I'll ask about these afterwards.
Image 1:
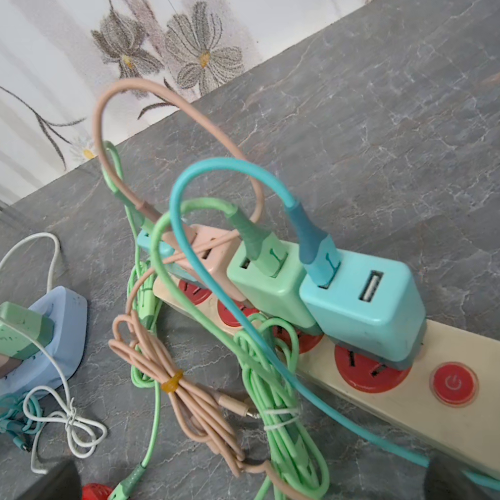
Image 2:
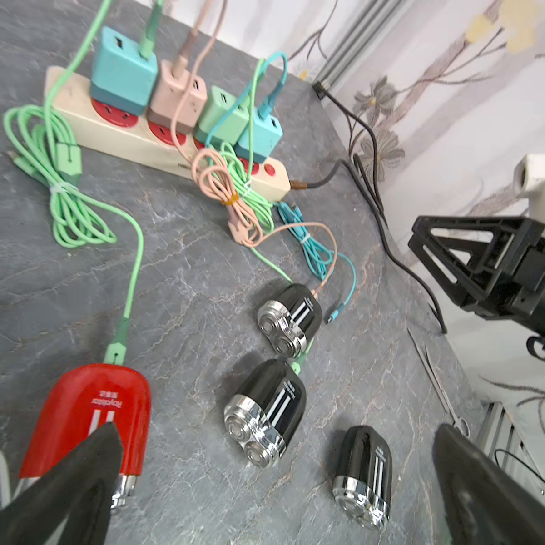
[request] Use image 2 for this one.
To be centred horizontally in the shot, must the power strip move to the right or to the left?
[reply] right
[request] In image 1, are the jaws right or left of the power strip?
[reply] left
